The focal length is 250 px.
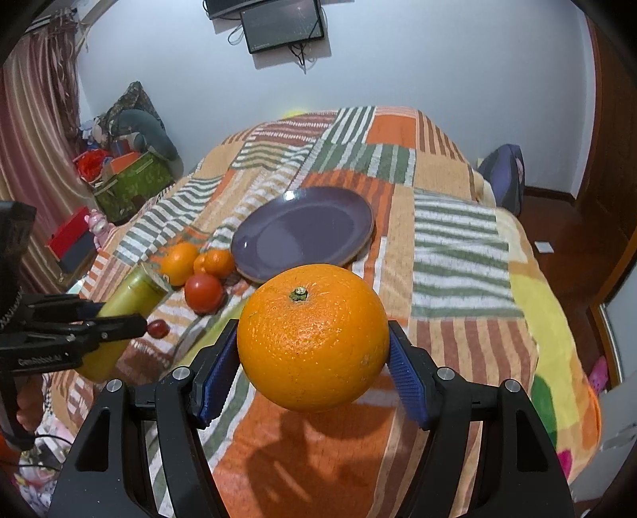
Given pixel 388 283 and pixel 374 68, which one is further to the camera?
pixel 374 68

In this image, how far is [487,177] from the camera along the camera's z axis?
1043mm

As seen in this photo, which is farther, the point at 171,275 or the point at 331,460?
the point at 171,275

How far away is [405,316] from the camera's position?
8.62 inches

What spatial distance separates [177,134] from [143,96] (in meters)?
0.412

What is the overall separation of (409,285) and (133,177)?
163.3 centimetres

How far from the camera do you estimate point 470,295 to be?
21.2cm

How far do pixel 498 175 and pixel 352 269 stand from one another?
1.296 meters

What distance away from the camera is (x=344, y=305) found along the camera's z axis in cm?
9.0

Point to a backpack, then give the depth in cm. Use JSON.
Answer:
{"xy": [503, 175], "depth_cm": 95.2}

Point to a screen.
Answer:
[282,24]

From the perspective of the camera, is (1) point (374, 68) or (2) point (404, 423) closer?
(2) point (404, 423)

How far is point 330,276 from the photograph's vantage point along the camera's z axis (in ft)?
0.334

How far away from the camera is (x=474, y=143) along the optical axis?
110.1cm

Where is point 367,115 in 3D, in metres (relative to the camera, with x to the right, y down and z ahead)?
(0.153, -0.407, 0.577)

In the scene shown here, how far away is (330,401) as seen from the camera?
0.270ft

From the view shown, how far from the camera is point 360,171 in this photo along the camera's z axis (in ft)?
1.383

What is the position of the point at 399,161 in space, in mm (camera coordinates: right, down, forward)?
(170, -197, 424)

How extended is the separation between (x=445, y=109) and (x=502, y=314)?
1.342 meters
